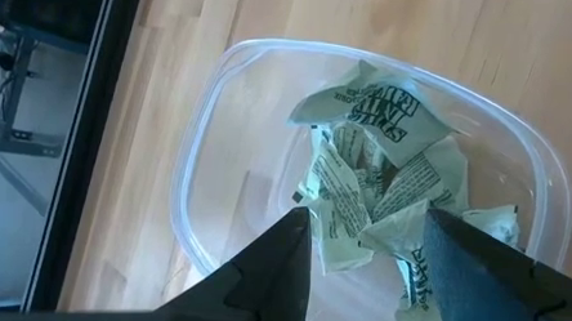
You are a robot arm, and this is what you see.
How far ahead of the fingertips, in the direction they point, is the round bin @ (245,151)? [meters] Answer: 0.118
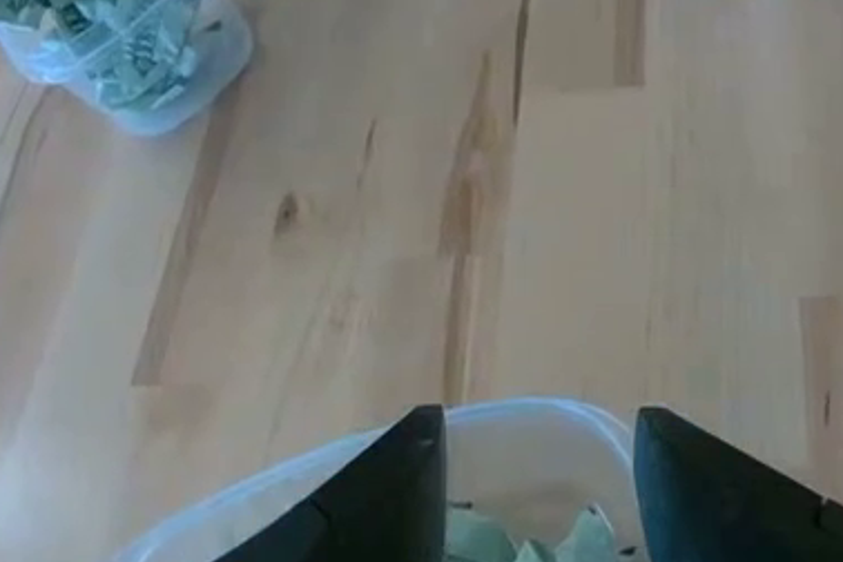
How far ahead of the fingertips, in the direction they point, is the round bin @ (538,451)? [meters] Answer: 0.083
